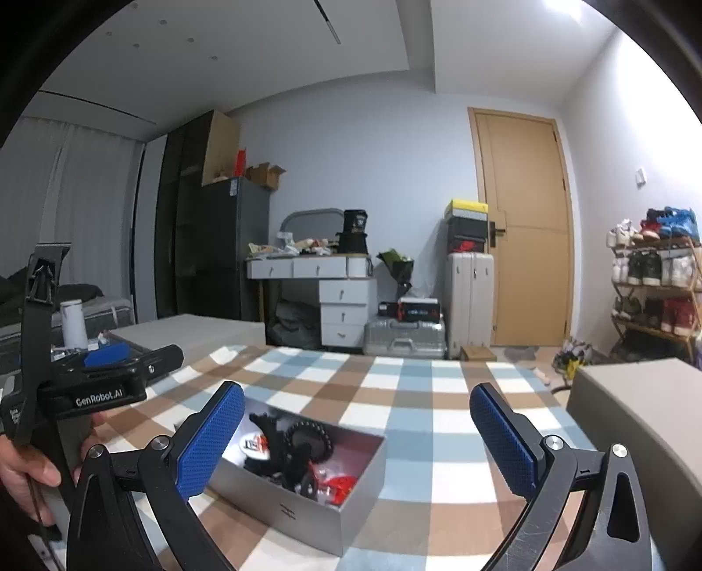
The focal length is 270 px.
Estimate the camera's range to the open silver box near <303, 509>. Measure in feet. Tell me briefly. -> Approximately 0.5 ft.
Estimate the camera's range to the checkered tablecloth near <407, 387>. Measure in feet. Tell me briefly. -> Approximately 1.5 ft.
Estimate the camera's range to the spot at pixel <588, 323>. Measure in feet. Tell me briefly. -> Approximately 5.3 ft.
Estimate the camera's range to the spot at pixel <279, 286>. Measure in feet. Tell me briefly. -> Approximately 7.8 ft.
